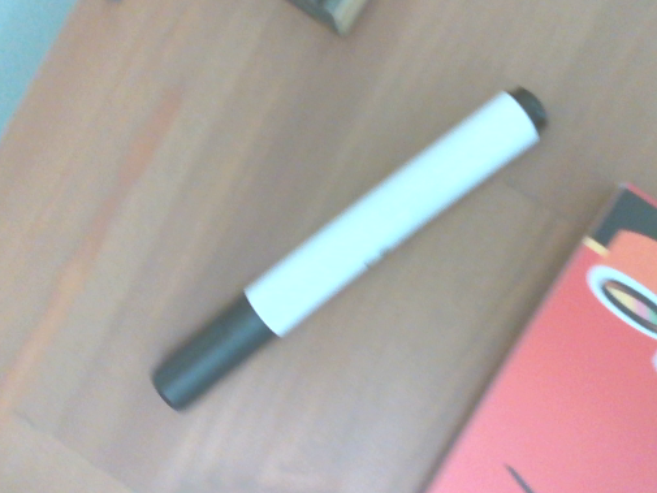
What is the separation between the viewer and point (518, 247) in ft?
0.823

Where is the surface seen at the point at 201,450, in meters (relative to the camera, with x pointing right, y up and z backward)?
(-0.041, -0.067, -0.262)

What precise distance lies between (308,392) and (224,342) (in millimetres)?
33

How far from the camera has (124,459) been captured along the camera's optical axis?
0.265 metres

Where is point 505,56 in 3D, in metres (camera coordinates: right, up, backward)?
(0.057, 0.061, -0.251)

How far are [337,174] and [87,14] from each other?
10.1 cm

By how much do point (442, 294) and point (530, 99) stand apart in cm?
6.8

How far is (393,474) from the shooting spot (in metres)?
0.254

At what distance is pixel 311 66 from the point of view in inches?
10.20

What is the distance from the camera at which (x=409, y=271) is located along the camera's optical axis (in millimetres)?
258

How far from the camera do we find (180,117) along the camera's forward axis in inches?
10.43

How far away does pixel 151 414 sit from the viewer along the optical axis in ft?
0.868

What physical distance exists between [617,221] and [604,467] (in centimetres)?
7.1

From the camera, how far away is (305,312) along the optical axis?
24.9cm

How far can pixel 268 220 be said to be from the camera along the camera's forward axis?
0.261 metres

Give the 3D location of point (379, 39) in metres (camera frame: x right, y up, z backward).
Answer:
(0.017, 0.068, -0.256)

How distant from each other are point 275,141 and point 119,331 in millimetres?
82
